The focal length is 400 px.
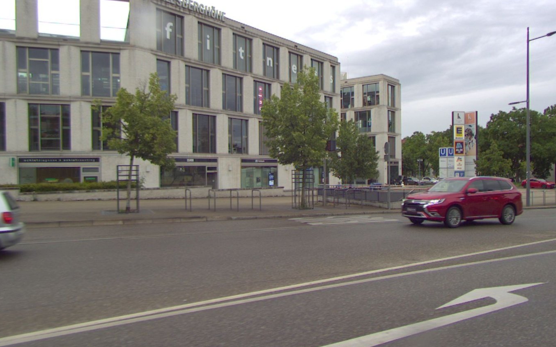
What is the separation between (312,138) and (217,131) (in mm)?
20486

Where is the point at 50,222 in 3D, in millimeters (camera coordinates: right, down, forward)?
(-4765, 988, 8350)

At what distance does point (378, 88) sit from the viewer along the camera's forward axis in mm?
62372

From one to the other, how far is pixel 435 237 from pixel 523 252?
2.47 m

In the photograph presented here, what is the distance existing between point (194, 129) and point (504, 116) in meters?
64.3

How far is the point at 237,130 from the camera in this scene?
150 feet

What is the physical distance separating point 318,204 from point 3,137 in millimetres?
23212

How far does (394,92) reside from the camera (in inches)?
2595

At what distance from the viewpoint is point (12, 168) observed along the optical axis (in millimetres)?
28351

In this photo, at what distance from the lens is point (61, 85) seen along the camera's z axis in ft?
96.1

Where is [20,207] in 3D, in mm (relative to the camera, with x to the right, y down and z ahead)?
(-5435, 682, 8417)

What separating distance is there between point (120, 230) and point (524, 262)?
10263mm

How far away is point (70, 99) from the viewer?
96.7 ft

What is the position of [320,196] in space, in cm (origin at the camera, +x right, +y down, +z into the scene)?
(270, 141, 2558)

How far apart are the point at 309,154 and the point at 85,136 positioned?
19.9 metres

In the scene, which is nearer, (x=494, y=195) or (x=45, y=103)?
(x=494, y=195)

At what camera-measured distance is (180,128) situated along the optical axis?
112 ft

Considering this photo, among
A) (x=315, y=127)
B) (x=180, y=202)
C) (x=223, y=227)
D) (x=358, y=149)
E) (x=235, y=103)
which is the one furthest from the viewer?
(x=235, y=103)

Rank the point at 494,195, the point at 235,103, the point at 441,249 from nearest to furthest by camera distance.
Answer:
1. the point at 441,249
2. the point at 494,195
3. the point at 235,103

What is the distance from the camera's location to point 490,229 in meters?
12.0

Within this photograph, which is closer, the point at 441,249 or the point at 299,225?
the point at 441,249

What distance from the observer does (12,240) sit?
26.2 ft

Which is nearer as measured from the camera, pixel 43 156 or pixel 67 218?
pixel 67 218
